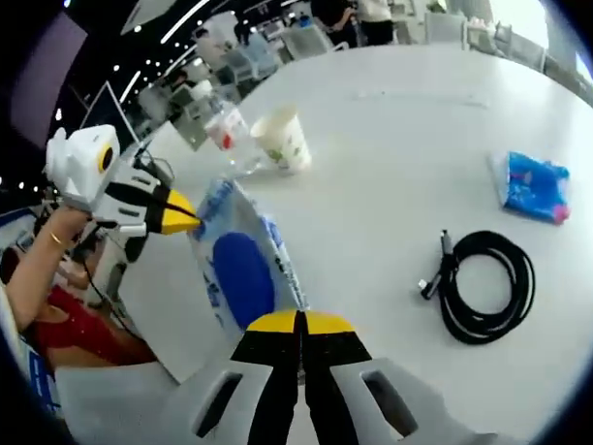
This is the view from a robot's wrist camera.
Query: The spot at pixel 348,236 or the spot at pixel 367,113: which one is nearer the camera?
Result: the spot at pixel 348,236
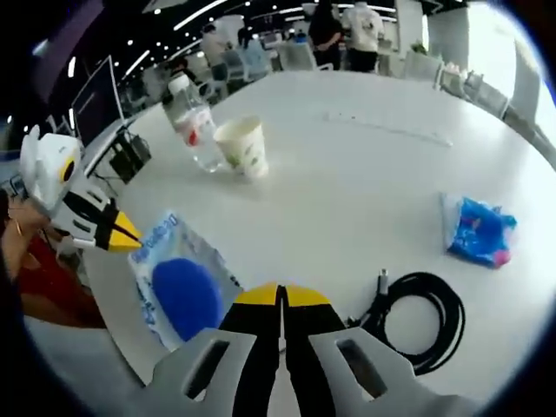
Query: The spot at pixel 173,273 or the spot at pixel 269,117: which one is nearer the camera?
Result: the spot at pixel 173,273
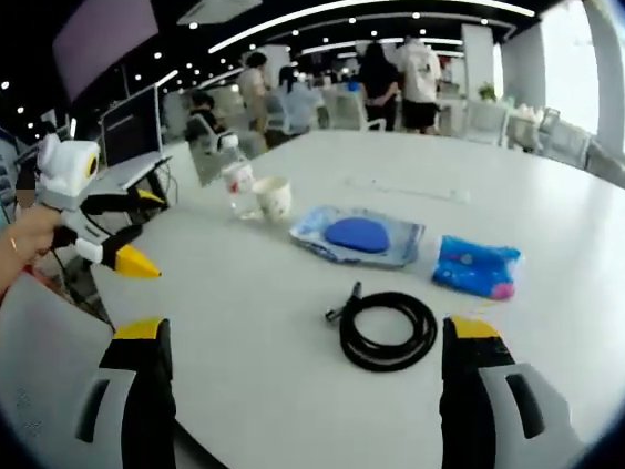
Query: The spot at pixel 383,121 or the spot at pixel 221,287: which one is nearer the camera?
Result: the spot at pixel 221,287
